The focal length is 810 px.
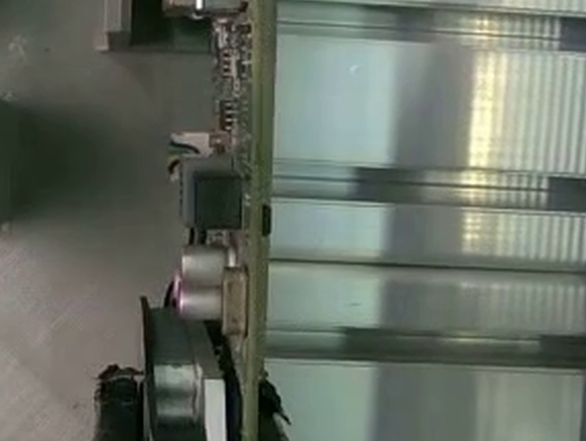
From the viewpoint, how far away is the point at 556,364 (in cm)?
21.9

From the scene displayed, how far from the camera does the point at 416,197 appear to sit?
207mm

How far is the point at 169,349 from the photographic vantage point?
0.437 feet

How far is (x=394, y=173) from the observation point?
206 millimetres

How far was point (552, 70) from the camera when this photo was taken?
210mm

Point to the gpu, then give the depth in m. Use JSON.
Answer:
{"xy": [228, 171], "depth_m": 0.131}

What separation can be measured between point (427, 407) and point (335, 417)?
23mm

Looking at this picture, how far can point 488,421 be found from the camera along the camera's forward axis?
0.218m

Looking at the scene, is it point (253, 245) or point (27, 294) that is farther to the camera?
point (27, 294)

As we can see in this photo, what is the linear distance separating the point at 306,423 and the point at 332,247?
0.045m

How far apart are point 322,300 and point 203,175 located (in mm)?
83

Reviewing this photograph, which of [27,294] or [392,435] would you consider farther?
[392,435]

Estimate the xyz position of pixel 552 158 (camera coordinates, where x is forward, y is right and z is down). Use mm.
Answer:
(213, 63, -16)

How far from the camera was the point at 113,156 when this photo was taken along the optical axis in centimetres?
18.7

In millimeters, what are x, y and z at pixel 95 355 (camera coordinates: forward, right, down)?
(192, -48, 33)

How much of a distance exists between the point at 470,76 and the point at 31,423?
136mm

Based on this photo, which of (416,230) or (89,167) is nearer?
(89,167)

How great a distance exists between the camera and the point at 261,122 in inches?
4.66
